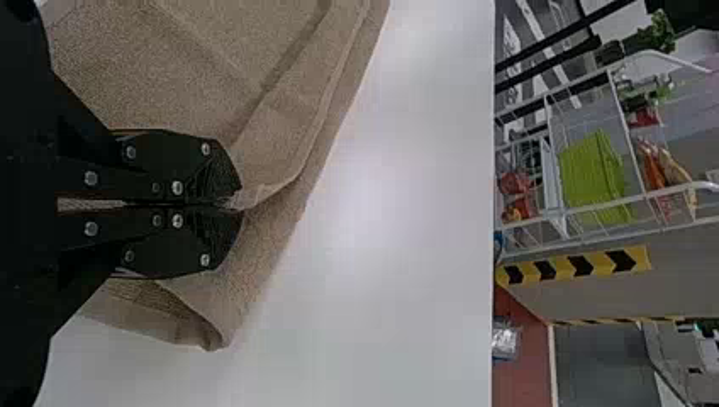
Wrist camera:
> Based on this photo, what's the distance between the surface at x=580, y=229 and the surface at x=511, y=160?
2.5 feet
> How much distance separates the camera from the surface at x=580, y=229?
5.1 feet
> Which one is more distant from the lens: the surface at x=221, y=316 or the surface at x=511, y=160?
The surface at x=511, y=160
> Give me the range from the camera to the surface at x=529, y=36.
16.7 feet
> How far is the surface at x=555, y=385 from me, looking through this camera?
8.4 feet
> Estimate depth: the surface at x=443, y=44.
2.1 feet
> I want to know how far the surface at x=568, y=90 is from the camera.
5.9 feet
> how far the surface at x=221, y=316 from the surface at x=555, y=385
9.8 feet
